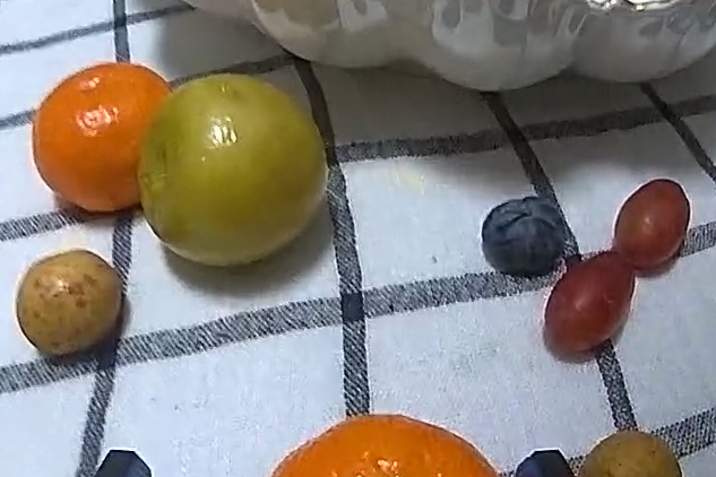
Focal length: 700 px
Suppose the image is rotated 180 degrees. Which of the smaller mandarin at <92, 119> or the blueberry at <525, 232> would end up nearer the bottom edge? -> the smaller mandarin
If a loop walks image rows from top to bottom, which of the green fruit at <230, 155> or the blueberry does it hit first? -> the green fruit
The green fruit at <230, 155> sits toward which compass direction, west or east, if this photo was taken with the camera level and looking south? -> east
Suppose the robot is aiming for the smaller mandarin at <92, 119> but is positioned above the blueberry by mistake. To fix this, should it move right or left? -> left
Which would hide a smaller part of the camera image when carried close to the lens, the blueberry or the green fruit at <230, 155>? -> the blueberry
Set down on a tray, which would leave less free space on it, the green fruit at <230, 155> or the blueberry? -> the green fruit
